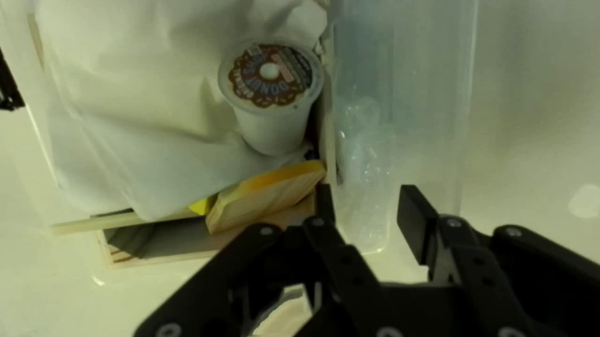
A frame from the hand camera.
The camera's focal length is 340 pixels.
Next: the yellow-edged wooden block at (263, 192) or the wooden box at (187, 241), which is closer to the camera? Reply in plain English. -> The yellow-edged wooden block is in front.
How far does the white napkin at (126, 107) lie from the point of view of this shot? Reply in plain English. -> Roughly 0.154 m from the viewpoint.
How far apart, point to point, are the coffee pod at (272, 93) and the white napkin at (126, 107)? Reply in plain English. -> Estimated: 0.065 m.
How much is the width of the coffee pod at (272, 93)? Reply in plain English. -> Around 0.045 m across.
